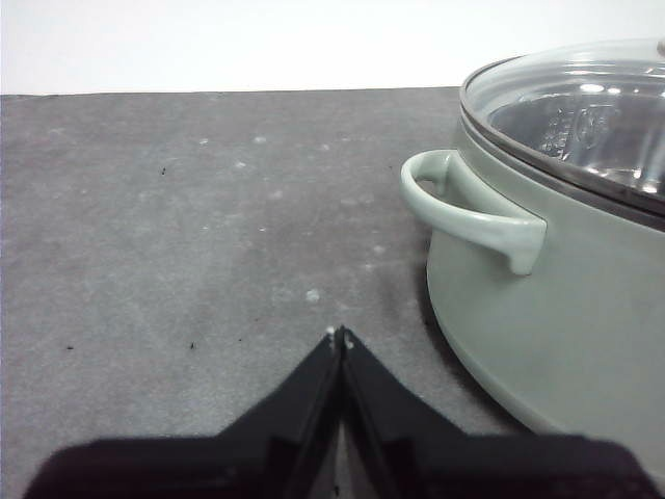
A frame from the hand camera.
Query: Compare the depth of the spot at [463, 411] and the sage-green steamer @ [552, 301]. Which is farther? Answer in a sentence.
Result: Comparing the spot at [463, 411] with the sage-green steamer @ [552, 301], the object at greater depth is the spot at [463, 411].
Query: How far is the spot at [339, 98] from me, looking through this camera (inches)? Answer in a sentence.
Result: In this image, the depth of the spot at [339, 98] is roughly 27 in.
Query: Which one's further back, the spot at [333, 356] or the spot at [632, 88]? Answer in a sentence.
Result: Comparing how far the spot at [333, 356] and the spot at [632, 88] are from the camera, the farther is the spot at [632, 88].
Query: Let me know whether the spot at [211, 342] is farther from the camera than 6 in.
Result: Yes.
